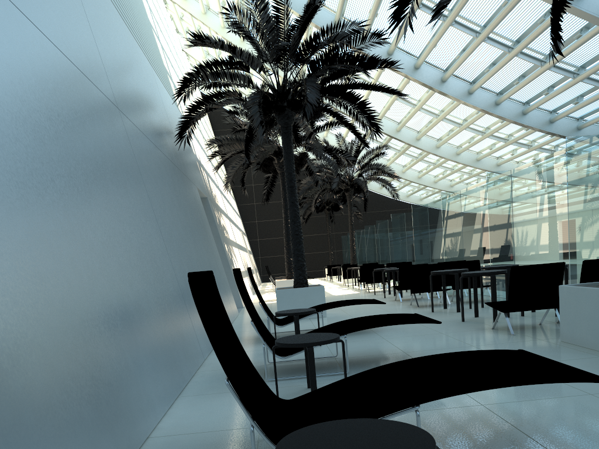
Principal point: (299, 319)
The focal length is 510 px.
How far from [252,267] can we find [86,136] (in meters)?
23.8

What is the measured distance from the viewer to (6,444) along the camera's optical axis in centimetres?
204

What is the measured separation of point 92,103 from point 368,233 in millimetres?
20204

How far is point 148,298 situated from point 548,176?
747 cm

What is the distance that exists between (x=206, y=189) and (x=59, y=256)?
12.3 metres

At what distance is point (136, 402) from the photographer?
364cm

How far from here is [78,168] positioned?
4.02m

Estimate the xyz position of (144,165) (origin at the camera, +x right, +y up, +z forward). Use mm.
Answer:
(-2041, 2020, 6704)

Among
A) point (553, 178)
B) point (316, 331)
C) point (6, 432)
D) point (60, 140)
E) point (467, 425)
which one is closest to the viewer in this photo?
point (6, 432)

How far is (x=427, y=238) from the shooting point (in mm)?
16060

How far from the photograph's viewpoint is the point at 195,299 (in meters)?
2.41

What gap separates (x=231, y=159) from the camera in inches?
1357

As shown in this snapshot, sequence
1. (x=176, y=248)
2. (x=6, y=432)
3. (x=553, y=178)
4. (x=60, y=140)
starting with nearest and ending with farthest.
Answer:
(x=6, y=432), (x=60, y=140), (x=176, y=248), (x=553, y=178)

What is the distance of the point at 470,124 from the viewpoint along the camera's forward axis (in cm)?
1877

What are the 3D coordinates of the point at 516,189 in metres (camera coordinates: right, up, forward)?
(4.32, 2.58, 10.14)

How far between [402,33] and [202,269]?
1039 centimetres

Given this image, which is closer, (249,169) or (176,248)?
(176,248)

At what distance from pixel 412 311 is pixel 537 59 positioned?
28.3 ft

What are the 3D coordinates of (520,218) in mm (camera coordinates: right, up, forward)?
(4377, 1991, 10109)

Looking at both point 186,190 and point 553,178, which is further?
point 186,190

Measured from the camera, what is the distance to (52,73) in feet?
13.5

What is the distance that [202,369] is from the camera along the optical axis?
6.05m

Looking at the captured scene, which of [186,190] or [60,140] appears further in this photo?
[186,190]
